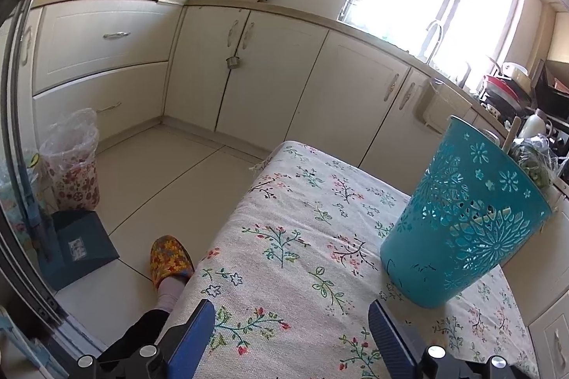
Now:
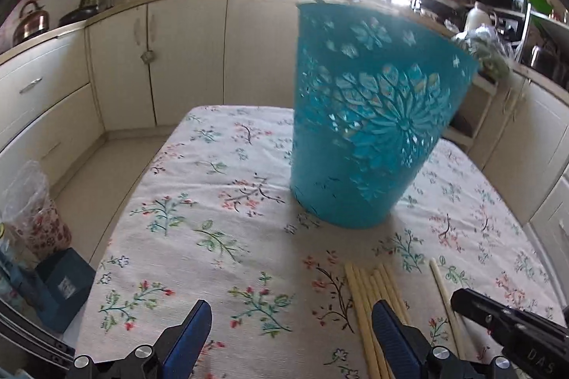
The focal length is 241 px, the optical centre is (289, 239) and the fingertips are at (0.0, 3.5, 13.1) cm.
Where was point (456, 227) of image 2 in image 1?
[483, 322]
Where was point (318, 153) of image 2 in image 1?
[429, 244]
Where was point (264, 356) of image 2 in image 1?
out of view
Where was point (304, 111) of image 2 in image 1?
[432, 209]
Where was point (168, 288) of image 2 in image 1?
[285, 321]
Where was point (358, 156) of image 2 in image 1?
[458, 258]
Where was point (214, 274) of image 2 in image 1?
[327, 320]
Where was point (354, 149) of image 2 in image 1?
[458, 252]
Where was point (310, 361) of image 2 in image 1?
out of view
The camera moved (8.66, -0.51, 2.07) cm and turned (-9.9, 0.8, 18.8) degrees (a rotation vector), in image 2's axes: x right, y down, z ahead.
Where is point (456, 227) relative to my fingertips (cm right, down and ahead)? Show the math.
Same point in image 1: (483, 322)
Lens distortion: too large to triangulate
Depth ≈ 21.8 cm
Right of the camera ≈ 18.4 cm
Down from the camera ≈ -1.3 cm
Offset = (right, down, depth) − fingertips = (18.4, -1.3, 21.8) − (0.0, 3.5, 13.1) = (18.4, -4.8, 8.7) cm
Would the fingertips close on that exact spot? no
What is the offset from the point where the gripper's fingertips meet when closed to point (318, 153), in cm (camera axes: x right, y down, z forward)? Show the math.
Same point in image 1: (429, 244)
Lens distortion: too large to triangulate
Depth ≈ 15.5 cm
Right of the camera ≈ 2.0 cm
Down from the camera ≈ -5.8 cm
Offset = (right, down, depth) − fingertips = (2.0, -5.8, 15.5) − (0.0, 3.5, 13.1) = (2.0, -9.3, 2.4) cm
Would the fingertips close on that exact spot? no
